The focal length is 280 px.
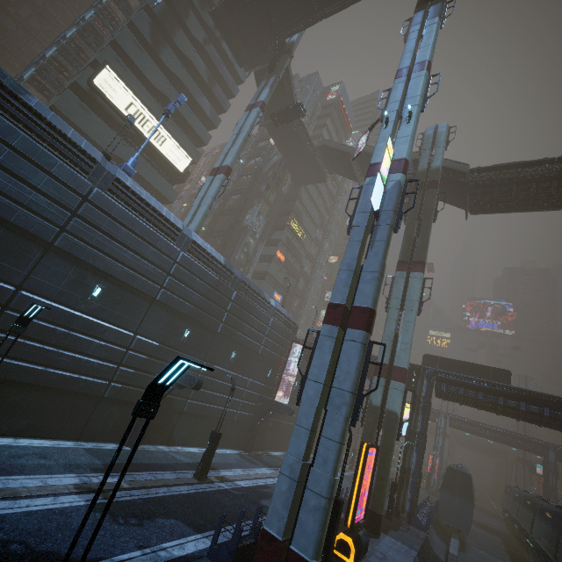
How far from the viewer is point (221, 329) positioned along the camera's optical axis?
22375 millimetres

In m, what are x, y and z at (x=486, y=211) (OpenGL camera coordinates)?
(20.21, 6.88, -27.70)

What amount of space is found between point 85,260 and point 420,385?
29697 millimetres

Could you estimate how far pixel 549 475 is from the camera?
39.0 metres

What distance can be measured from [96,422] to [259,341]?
45.3 ft

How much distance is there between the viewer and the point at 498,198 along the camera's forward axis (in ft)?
85.5

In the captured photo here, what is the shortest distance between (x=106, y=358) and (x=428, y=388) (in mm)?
25489

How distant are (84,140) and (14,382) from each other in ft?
40.1

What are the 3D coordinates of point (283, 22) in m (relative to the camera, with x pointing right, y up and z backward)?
(0.24, 28.14, -30.58)

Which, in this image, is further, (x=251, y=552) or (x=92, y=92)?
(x=92, y=92)

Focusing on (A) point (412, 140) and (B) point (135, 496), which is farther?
(A) point (412, 140)

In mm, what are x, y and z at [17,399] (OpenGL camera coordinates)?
(-11944, -5346, -12719)

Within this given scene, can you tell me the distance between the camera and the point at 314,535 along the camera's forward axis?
30.6 feet

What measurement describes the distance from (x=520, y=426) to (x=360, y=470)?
68886mm

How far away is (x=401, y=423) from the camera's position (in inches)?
747

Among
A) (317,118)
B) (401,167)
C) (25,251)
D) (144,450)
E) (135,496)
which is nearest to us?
(135,496)

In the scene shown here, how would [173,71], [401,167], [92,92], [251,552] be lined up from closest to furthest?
[251,552], [401,167], [92,92], [173,71]

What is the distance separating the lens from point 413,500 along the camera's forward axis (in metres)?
22.2

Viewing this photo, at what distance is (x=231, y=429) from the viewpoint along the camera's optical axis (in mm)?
24438

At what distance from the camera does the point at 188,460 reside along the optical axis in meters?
18.0

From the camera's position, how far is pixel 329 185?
56844mm

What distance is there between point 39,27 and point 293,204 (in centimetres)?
4512

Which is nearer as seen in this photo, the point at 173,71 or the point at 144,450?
the point at 144,450
